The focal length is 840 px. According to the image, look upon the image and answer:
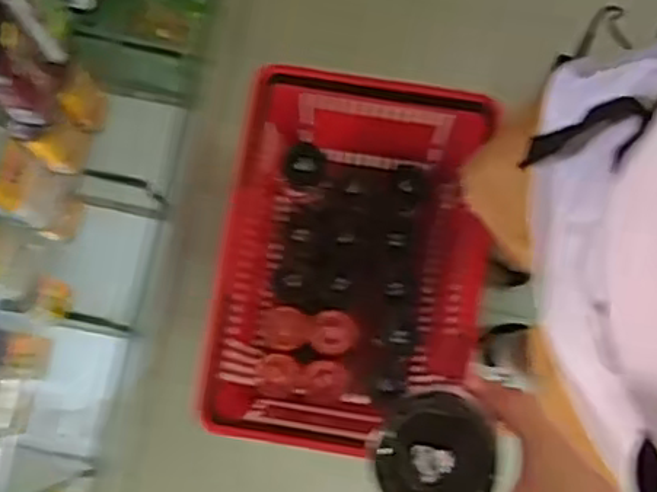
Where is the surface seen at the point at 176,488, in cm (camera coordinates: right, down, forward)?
(-26.9, 43.1, 148.6)

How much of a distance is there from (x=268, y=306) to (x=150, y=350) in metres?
0.35

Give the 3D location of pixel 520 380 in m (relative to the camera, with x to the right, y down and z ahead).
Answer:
(0.345, 0.242, 1.518)

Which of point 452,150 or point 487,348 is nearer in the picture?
point 452,150

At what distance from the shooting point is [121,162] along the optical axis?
58.98 inches

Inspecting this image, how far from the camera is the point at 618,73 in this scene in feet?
2.05

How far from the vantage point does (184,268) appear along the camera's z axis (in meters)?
1.56

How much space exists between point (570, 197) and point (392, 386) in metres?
0.63

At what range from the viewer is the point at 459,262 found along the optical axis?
1.26m

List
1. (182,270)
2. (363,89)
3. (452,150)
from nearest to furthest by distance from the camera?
1. (363,89)
2. (452,150)
3. (182,270)

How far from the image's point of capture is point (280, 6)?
2.11 m

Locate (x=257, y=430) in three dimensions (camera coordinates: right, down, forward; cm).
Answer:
(-9.0, 23.2, 105.5)

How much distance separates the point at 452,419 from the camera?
16.70 inches

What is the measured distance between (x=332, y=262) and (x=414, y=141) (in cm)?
21.8

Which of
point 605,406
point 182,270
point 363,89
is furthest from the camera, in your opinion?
point 182,270

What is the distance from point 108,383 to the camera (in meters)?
1.44

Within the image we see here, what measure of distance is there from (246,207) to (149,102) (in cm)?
49.2

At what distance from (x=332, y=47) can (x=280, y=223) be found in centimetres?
101.4

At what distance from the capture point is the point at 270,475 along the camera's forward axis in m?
1.56

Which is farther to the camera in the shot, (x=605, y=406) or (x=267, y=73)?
(x=267, y=73)

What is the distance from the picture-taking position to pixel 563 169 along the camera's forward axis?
2.150ft

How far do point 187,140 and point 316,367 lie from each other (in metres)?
0.60
